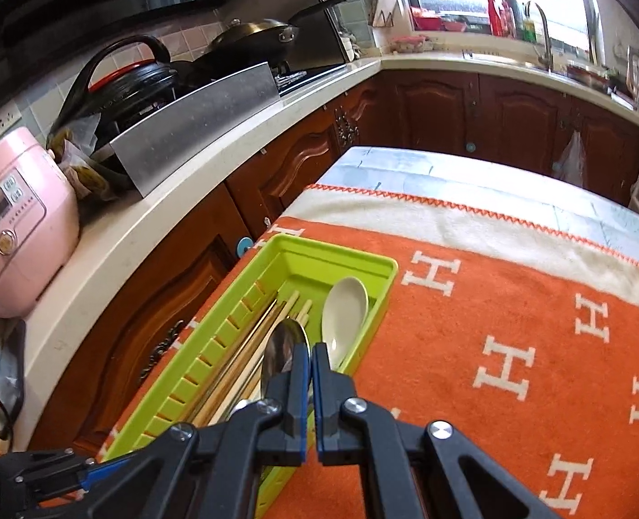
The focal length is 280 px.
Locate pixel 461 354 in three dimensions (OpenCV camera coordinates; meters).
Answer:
(0.107, 0.069, 0.179)

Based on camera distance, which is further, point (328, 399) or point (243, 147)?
point (243, 147)

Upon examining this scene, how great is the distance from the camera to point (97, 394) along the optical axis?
0.744ft

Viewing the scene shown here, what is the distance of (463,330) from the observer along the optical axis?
0.191 metres

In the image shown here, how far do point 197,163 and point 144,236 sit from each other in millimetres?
124

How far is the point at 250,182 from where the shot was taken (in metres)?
0.420

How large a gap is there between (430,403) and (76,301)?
1.062 feet

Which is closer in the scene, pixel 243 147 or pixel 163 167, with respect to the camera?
pixel 163 167

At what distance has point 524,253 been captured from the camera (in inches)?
8.80

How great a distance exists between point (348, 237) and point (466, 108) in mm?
859

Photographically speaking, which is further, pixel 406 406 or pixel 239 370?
pixel 239 370

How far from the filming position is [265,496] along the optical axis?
11.3 cm

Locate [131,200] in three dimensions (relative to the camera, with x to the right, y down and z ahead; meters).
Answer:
(-0.257, -0.087, 0.312)

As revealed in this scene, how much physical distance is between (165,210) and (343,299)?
0.222 metres

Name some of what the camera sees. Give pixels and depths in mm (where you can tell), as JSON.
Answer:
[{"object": "white counter", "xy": [127, 248], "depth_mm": 241}, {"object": "pink rice cooker", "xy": [5, 230]}, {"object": "white ceramic spoon", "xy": [344, 311], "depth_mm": 210}, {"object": "orange blanket", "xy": [488, 306], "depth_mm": 199}, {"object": "lime-green utensil tray", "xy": [344, 252], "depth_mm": 220}, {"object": "steel soup spoon", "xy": [283, 352]}]

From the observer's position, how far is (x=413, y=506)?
0.038 metres

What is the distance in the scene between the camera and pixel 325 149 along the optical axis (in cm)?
60.9

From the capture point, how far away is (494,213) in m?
0.270
